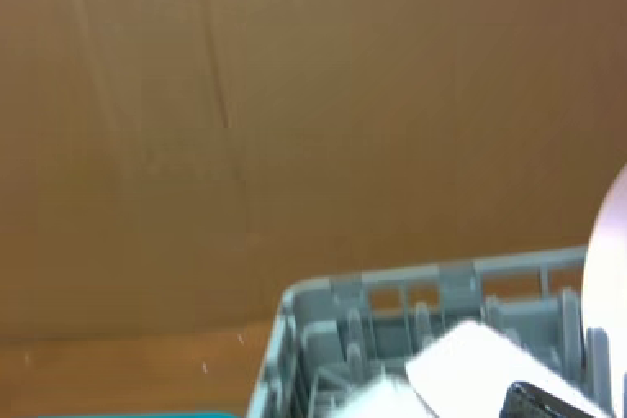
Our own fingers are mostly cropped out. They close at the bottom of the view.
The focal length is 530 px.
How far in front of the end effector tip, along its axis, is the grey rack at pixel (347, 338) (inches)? 13 inches.
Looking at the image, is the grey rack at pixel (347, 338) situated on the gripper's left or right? Right.
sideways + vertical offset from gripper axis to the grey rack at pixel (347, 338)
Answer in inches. Right 4 inches, down 9 inches.
